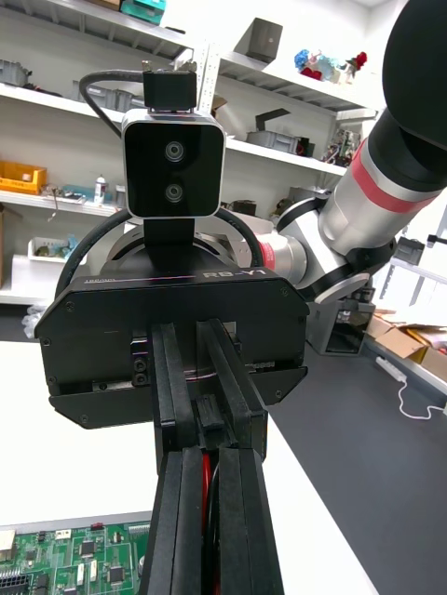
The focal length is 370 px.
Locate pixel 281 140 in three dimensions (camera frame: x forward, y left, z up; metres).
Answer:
(2.637, -0.444, 1.129)

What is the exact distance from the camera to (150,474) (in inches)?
22.66

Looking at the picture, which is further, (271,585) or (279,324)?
(279,324)

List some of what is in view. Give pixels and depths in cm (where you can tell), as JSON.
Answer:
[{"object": "red wire", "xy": [204, 502]}, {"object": "board", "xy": [66, 558], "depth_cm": 29.2}]

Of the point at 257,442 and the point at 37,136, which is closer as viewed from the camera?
the point at 257,442

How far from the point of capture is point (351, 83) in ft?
8.555

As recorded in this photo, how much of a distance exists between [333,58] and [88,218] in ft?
6.827

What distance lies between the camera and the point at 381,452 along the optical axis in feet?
6.234

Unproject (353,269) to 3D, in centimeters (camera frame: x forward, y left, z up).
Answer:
(38.3, -14.0, 2.8)

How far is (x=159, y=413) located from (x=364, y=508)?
1778mm

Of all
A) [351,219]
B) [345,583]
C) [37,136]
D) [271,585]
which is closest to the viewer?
[271,585]

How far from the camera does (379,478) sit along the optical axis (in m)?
1.707

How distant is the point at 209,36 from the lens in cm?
246.6

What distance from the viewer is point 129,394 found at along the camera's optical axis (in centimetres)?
16.1

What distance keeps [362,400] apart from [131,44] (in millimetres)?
2814

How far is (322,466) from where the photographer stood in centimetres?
171.4

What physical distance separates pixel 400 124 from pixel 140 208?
0.207 metres

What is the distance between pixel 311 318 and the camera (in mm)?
3086
